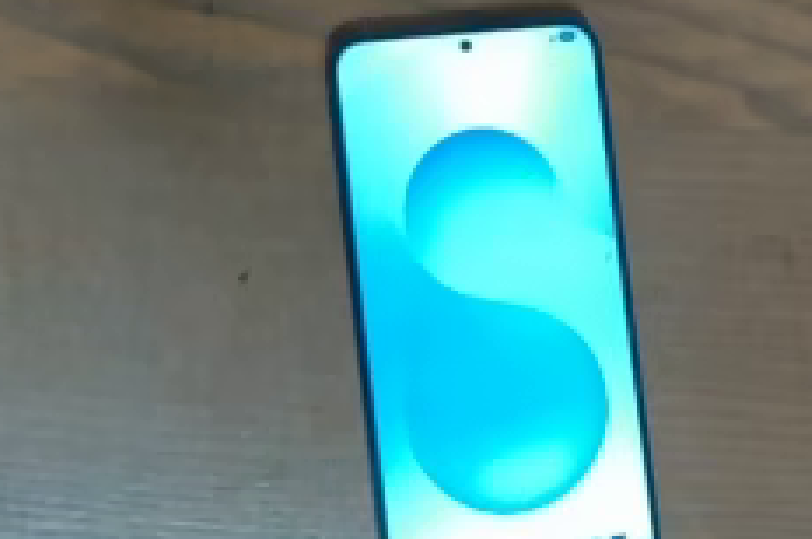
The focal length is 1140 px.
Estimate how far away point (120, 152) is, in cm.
29.8
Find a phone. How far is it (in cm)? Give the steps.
Position in the image: (516, 512)
Opposite edges: (359, 330), (627, 299)
Apparent span = √((627 - 359)² + (330 - 299)²) = 270 px
Physical span ≈ 7.3 cm
Depth = focal length × physical span / apparent span = 1140 × 7.3 / 270 = 30.8 cm
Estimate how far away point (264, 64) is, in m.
0.306
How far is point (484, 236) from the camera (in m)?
0.304
